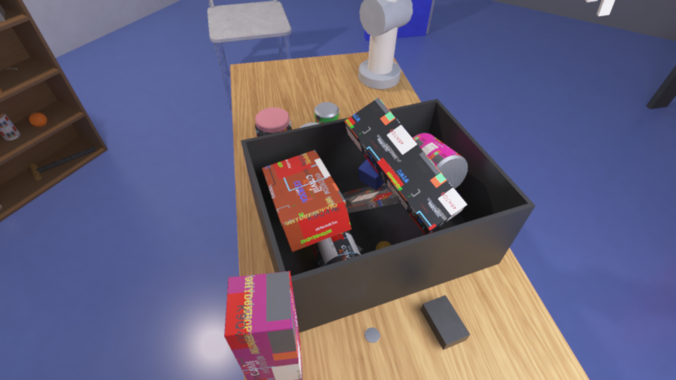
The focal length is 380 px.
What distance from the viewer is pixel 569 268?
64.76 inches

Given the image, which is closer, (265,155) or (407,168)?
(407,168)

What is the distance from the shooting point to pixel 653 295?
1565mm

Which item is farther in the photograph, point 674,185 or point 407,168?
point 674,185

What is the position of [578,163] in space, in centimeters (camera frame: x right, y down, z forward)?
(131.1, -14.6, 208.8)

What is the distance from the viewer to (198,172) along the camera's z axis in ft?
6.54

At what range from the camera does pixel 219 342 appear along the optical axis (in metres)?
1.41

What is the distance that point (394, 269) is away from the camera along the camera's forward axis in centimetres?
57.7

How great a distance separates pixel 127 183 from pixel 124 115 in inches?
23.63

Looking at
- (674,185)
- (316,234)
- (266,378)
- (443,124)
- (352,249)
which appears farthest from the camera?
(674,185)

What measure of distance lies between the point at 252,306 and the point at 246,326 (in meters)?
0.02

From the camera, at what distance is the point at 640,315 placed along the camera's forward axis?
4.940 ft

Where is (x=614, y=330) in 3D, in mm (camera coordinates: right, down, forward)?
(1057, 538, 1463)

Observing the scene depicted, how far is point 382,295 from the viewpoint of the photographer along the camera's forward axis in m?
0.63

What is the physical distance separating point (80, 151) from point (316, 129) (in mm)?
1913

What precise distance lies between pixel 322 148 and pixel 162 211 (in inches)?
52.81

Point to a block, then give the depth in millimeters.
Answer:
[444,322], 614 millimeters

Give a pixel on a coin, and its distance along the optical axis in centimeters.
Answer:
(372, 335), 62.0 centimeters

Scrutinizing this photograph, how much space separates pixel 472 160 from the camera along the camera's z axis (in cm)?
70.4

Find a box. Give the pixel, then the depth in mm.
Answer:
(404, 167), 593 mm
